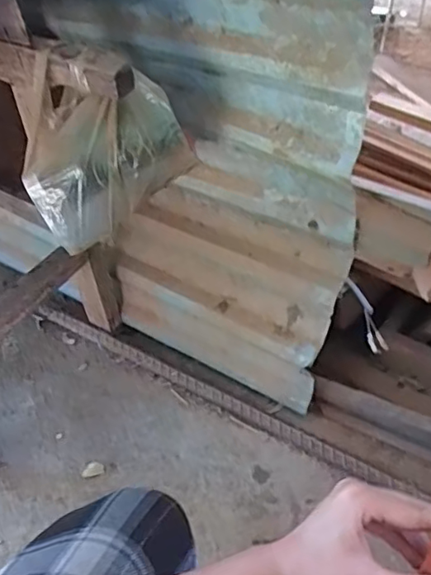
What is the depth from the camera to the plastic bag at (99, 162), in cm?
73.8
